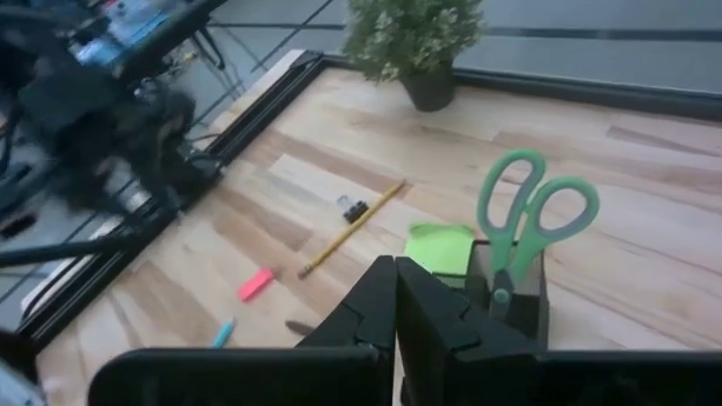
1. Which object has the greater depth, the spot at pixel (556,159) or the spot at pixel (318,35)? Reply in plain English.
The spot at pixel (318,35) is the more distant one.
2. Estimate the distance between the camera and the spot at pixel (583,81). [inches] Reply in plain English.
19.1 in from the camera.
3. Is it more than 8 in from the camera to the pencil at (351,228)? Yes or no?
Yes.
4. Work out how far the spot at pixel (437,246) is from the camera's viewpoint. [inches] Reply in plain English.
17.2 in from the camera.
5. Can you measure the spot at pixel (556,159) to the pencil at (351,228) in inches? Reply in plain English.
~10.3 in
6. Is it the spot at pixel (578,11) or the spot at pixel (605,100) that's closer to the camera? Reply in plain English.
The spot at pixel (605,100) is closest.
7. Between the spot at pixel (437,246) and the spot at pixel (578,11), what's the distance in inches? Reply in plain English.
My estimate is 84.6 in.
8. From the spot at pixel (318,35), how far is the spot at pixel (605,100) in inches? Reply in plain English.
About 114.9 in.
